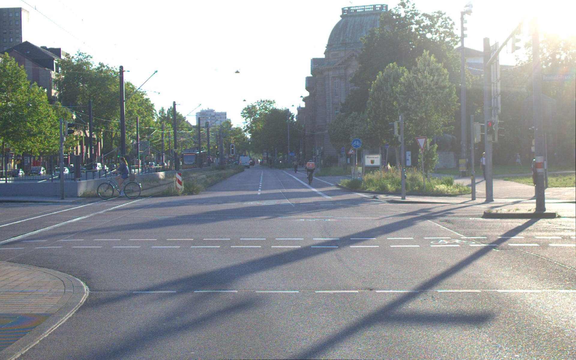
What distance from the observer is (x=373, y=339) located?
8902 millimetres

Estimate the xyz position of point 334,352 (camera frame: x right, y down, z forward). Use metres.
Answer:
(0.39, 1.41, 8.31)

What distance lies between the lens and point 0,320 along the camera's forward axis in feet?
32.3

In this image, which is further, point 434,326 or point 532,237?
point 532,237

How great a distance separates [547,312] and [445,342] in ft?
6.94

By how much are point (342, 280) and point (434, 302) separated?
80.5 inches

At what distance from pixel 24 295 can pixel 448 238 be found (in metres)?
10.1

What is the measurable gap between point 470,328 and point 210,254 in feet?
25.8

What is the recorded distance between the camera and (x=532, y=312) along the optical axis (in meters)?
10.4

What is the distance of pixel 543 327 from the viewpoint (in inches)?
373

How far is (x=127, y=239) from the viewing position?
65.9 feet

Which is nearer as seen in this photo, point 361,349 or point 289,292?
point 361,349

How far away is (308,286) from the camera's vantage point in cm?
1252

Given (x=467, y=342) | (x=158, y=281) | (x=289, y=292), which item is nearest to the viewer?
(x=467, y=342)

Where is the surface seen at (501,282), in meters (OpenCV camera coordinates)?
(2.73, 1.34, 13.03)

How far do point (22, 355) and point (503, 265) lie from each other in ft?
28.6

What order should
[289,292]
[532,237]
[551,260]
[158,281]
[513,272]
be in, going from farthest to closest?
[532,237], [551,260], [513,272], [158,281], [289,292]

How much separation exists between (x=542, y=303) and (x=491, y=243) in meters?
7.81

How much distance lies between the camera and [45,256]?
16.5 meters

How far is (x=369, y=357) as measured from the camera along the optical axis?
26.3ft

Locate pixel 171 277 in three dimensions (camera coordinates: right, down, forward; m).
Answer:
(-1.51, 1.33, 13.53)

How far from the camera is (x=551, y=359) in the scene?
7955 mm

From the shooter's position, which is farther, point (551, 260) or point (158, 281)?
point (551, 260)
